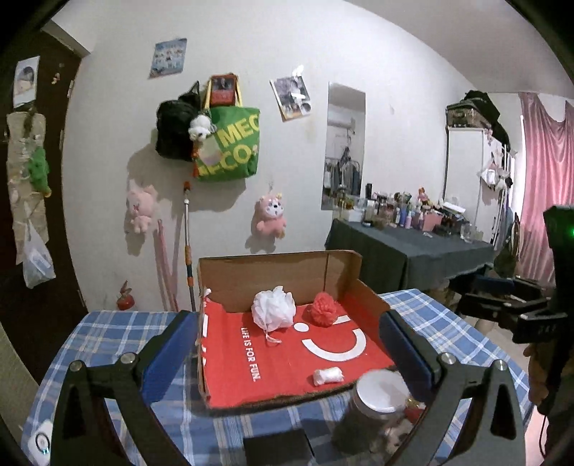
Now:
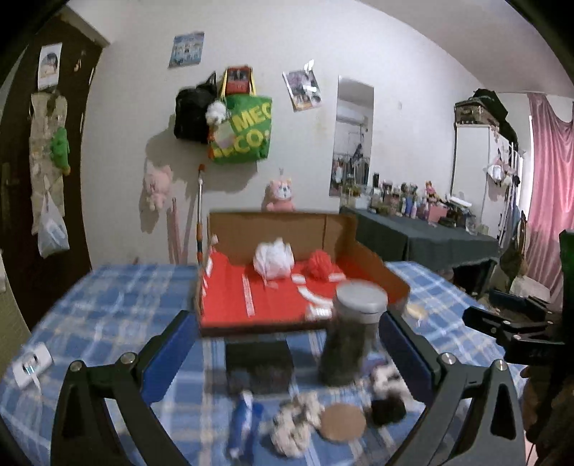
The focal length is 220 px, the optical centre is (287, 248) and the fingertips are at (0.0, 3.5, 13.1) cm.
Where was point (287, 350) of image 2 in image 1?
[306, 441]
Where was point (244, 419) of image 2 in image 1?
out of view
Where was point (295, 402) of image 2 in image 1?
out of view
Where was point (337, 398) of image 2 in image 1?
[353, 464]
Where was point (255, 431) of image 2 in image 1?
out of view
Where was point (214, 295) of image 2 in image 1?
[214, 358]
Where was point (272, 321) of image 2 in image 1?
[282, 395]
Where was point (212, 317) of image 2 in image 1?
[216, 393]
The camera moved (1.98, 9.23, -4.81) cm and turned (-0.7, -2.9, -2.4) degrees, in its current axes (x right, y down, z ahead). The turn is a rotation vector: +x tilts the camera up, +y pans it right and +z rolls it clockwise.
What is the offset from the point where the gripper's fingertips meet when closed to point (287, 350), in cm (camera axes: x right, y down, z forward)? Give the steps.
Match in image 1: (306, 441)
Lens distortion: too large to triangulate
Estimated depth: about 21.2 cm
Right of the camera: about 0.0 cm
Down from the camera: about 10.6 cm
Offset = (right, down, depth) - fingertips = (0.0, 10.6, 21.2) - (0.0, 3.5, 13.1) = (0.0, 7.1, 8.1) cm
Is that point where the fingertips would close? no
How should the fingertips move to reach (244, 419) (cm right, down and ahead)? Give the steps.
Match in image 1: out of view, so can't triangulate
Estimated depth: about 16.5 cm
Right of the camera: about -4.2 cm
Down from the camera: about 16.8 cm
Offset = (right, down, depth) - fingertips = (-4.2, 16.8, 16.5) - (0.0, 3.5, 13.1) = (-4.2, 13.3, 3.4) cm
Is that point where the fingertips would close? no
